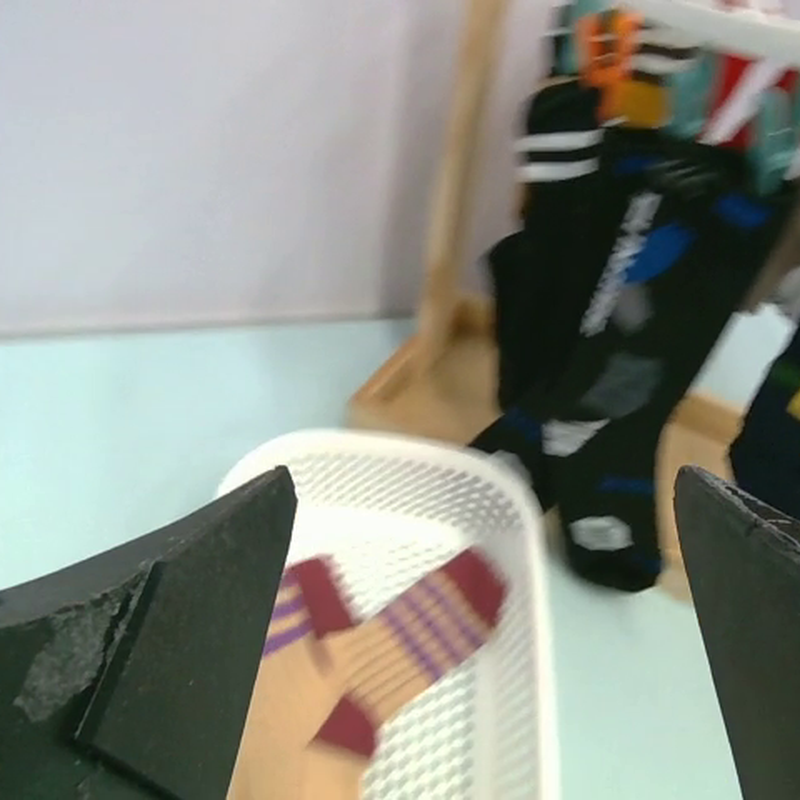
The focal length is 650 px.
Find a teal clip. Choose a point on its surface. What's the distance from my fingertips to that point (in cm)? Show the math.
Where the fingertips would meet: pixel (482, 482), depth ≈ 14.9 cm
Teal clip: pixel (694, 84), depth ≈ 33.8 cm
Forward = object depth − fingertip depth = 33.8 − 14.9 = 18.9 cm
Right of the fingertips ≈ 10.8 cm
Down from the fingertips ≈ -18.6 cm
Straight-line distance = √(forward² + right² + down²) = √(18.9² + 10.8² + (-18.6)²) = 28.6 cm
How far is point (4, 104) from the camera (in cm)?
51.3
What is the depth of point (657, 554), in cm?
53.5
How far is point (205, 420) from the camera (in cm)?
62.3
